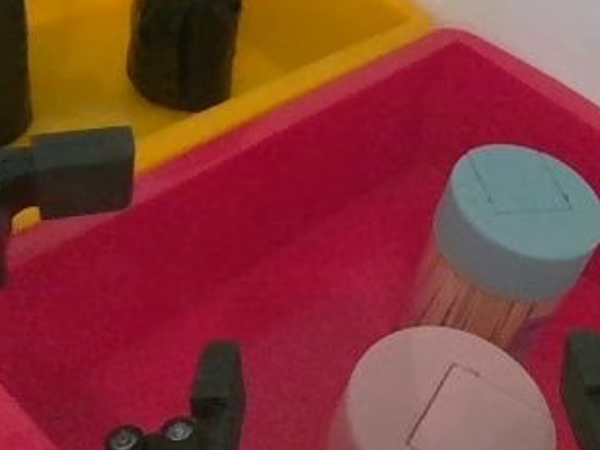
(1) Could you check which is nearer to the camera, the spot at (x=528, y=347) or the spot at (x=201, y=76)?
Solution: spot at (x=528, y=347)
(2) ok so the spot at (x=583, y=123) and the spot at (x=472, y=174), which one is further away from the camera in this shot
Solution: spot at (x=583, y=123)
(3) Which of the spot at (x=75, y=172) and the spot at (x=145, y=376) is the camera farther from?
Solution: spot at (x=145, y=376)
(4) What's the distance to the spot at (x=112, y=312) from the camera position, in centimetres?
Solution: 23.7
